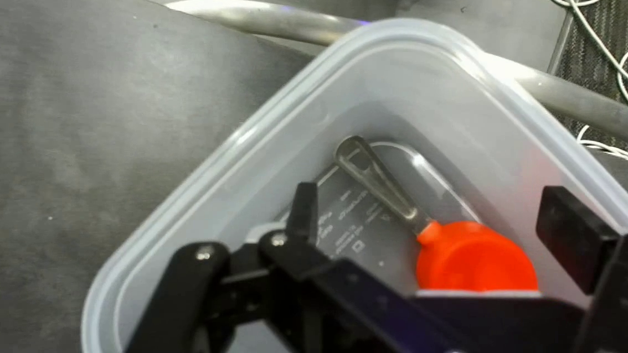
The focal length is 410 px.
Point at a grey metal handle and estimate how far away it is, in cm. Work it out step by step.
Position in the image: (382, 184)
Opposite edges: (341, 143), (426, 227)
Apparent size = √((426 - 341)² + (227 - 143)²) = 120 px
Real size ≈ 6.4 cm
Distance = focal length · real size / apparent size = 410 · 6.4 / 120 = 21.9 cm
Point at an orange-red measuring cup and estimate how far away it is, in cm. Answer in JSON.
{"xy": [476, 259], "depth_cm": 19.7}
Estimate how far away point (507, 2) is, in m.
1.088
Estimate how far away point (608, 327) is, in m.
0.075
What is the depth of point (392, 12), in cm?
109.0
